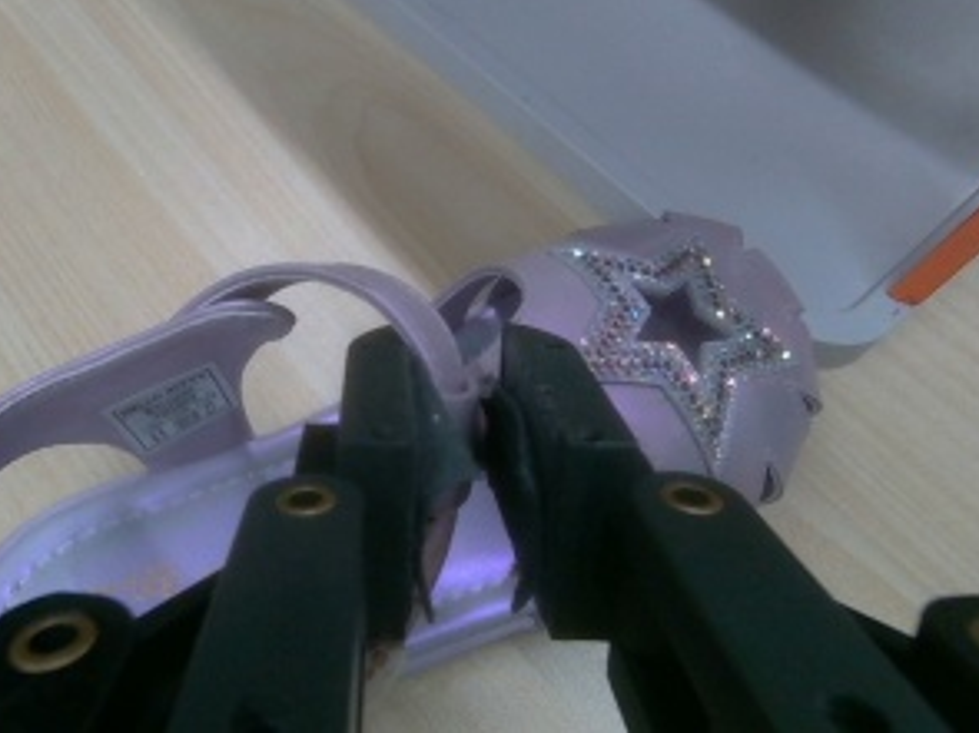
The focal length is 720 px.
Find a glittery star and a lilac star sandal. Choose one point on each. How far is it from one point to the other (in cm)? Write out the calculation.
Glittery star: pixel (721, 346), depth ~ 11.4 cm
Lilac star sandal: pixel (675, 306), depth ~ 11.7 cm
Offset across the image ~ 0.9 cm
Depth offset = 11.7 - 11.4 = 0.3 cm
Total distance = sqrt(offset across the image**2 + depth offset**2) = sqrt(0.9**2 + 0.3**2) = 0.9 cm
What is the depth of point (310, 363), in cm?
17.1
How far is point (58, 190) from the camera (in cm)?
19.2
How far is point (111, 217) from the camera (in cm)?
18.9
